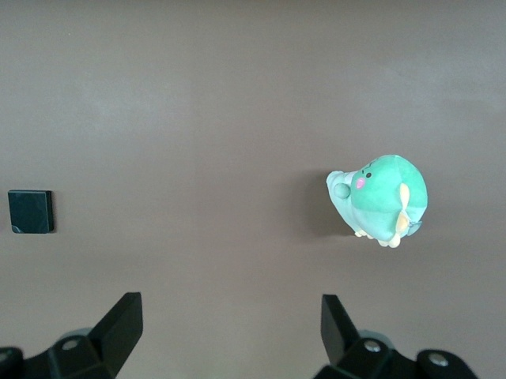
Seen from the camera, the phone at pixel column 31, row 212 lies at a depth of 583 millimeters.
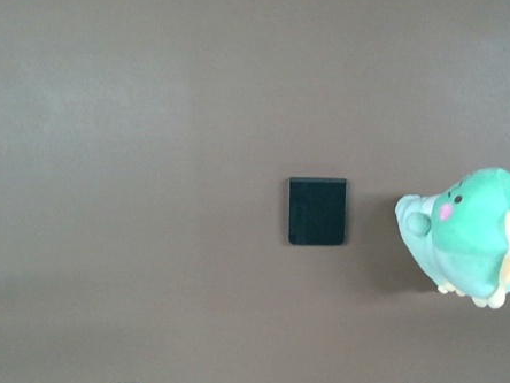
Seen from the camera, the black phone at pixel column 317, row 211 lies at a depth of 570 millimeters.
